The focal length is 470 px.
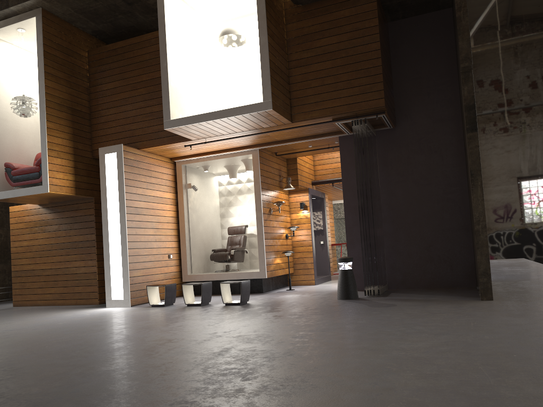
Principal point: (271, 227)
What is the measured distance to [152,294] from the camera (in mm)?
8633

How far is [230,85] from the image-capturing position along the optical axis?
951cm

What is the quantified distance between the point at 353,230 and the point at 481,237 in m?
2.97

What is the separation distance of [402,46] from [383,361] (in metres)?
7.17

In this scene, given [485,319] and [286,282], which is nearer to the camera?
[485,319]

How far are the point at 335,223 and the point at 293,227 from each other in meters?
8.90

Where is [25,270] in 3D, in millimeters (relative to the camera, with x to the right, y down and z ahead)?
(-5462, 957, 10438)

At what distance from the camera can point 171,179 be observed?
10365 millimetres

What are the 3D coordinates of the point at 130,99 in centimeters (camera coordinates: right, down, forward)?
(-284, -256, 947)

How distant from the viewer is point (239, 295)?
31.8 feet

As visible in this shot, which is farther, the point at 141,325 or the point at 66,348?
the point at 141,325

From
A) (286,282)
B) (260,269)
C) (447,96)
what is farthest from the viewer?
(286,282)

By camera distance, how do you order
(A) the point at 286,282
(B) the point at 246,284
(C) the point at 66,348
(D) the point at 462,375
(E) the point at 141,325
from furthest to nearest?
(A) the point at 286,282, (B) the point at 246,284, (E) the point at 141,325, (C) the point at 66,348, (D) the point at 462,375

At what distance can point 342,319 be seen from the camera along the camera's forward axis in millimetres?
5553

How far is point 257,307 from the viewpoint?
742cm

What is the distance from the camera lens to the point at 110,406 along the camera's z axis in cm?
281

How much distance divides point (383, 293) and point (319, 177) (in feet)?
16.3

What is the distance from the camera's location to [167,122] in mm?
8012

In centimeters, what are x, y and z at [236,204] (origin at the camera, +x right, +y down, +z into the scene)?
(-87, -56, 1179)

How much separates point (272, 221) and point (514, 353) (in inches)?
278

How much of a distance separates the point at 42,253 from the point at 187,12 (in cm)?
594

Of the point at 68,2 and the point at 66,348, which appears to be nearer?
the point at 66,348

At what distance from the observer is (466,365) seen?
10.4 feet
